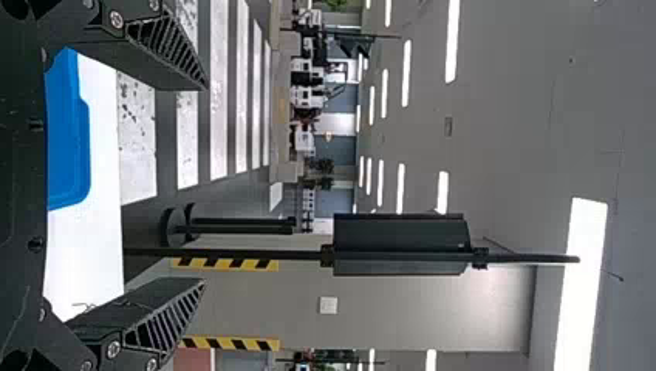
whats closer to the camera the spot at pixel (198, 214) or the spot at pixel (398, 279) spot at pixel (398, 279)
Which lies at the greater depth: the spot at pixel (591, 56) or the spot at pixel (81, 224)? spot at pixel (591, 56)
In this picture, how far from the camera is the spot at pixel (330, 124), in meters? 11.16
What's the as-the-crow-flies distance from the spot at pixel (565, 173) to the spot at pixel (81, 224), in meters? 2.59
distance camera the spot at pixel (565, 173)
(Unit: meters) 2.21
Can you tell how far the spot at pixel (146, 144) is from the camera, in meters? 2.07
